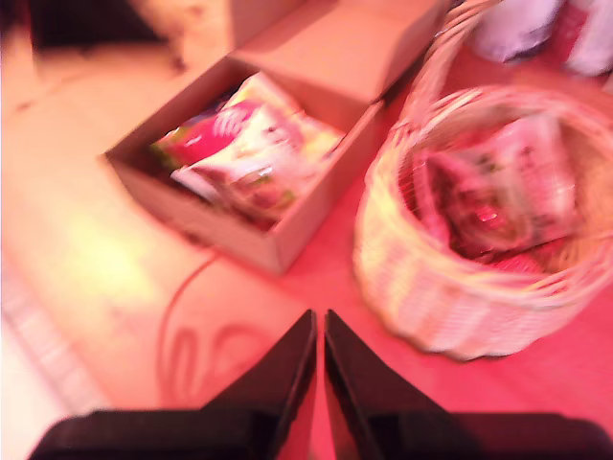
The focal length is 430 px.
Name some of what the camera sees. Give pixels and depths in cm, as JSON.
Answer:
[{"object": "box", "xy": [279, 241], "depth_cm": 36.0}]

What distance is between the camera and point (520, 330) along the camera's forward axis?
281 mm

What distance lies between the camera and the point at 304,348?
10.4cm

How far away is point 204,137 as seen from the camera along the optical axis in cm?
42.7

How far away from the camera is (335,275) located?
1.315ft

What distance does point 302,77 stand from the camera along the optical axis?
18.83 inches

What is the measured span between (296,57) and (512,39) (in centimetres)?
28.7

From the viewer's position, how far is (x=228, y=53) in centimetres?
49.9

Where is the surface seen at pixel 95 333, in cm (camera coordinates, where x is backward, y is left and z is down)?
(-37.6, 18.7, 8.7)

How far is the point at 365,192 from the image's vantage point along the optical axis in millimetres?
460

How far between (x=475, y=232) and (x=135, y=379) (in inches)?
12.21

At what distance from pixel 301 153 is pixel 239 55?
0.500ft

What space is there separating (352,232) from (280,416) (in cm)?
35.9

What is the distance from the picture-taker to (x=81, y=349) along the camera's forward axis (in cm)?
36.8

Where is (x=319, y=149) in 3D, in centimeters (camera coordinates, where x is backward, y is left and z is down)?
(-47.7, -0.8, -9.2)

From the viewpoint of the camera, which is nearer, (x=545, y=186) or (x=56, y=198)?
(x=545, y=186)

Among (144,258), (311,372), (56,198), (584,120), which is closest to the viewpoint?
(311,372)

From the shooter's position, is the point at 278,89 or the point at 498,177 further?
the point at 278,89
